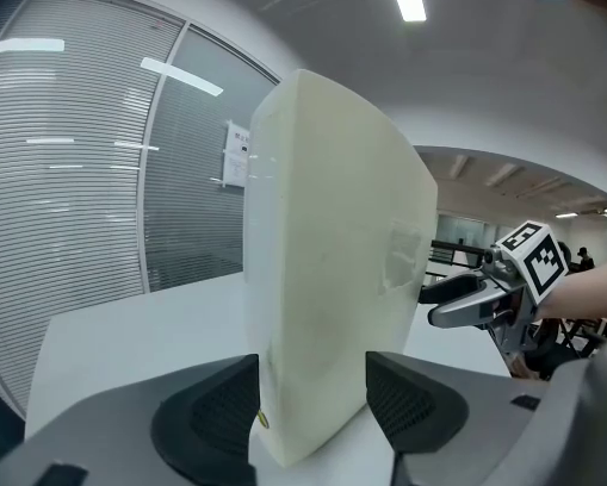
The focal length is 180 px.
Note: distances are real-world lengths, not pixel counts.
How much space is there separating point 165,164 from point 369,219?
1233 mm

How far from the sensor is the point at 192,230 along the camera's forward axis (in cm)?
108.9

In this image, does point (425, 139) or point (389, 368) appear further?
point (425, 139)

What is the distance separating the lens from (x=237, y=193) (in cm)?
134.1

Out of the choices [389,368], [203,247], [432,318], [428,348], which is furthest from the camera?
[203,247]

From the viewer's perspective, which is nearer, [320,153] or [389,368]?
[389,368]

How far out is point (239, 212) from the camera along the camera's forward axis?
137.7cm

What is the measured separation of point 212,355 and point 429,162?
5391mm

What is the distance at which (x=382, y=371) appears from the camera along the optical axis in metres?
0.064

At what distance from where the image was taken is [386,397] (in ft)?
0.183

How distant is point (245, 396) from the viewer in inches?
2.44

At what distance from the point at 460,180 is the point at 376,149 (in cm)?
624.3

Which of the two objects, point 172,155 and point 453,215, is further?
point 453,215

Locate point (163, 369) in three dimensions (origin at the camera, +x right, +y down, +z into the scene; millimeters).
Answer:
(-241, 205, 216)

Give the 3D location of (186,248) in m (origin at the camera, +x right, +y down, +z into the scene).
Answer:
(-0.753, 0.018, 1.062)

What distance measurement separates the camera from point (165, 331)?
320mm

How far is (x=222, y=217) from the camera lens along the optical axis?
126.6 centimetres

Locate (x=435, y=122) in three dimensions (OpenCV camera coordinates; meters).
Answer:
(1.527, -1.501, 1.664)

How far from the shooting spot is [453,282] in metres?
0.220

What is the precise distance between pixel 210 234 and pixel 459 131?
8.987ft

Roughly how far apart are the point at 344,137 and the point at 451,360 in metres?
0.456

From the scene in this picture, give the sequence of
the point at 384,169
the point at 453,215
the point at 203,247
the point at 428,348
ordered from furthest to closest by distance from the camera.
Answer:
1. the point at 453,215
2. the point at 203,247
3. the point at 428,348
4. the point at 384,169

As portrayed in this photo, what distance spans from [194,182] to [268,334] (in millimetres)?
1269
